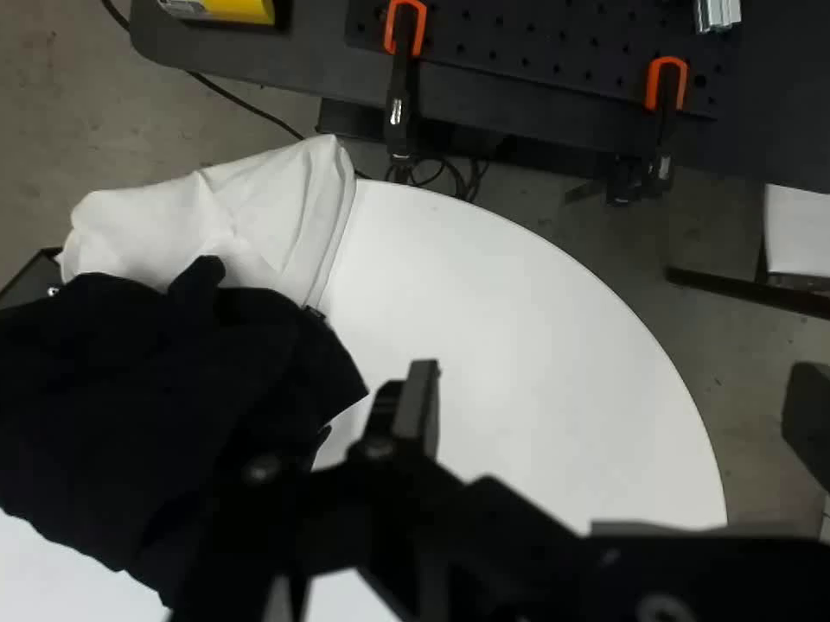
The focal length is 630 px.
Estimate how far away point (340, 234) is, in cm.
62.9
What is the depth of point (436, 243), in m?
0.639
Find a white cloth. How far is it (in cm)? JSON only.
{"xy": [257, 210], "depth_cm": 60.4}
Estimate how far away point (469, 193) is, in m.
1.334
